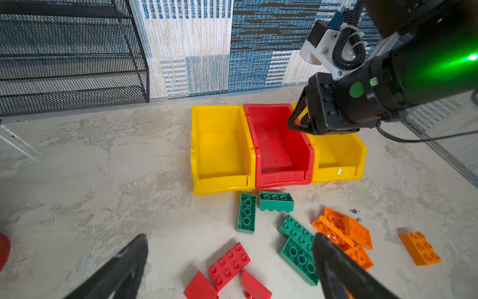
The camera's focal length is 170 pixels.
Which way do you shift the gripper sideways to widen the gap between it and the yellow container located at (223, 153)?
right

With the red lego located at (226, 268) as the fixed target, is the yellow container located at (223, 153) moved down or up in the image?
down

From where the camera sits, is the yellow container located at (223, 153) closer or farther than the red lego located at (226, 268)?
farther

